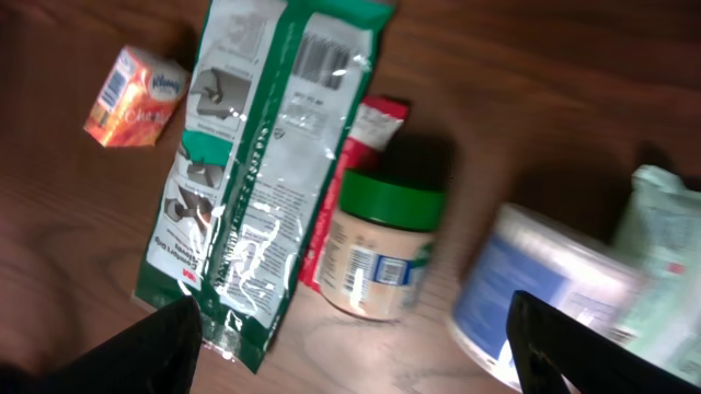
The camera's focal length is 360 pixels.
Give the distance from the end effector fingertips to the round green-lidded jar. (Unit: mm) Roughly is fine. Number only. 111
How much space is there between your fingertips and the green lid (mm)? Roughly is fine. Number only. 115
